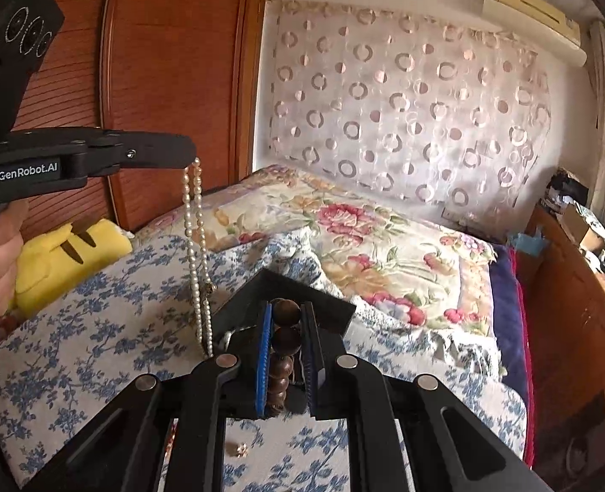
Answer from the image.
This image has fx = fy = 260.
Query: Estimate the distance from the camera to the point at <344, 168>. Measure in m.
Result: 2.06 meters
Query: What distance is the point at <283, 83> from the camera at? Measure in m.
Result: 1.90 meters
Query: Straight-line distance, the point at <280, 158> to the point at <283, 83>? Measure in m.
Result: 0.69 meters
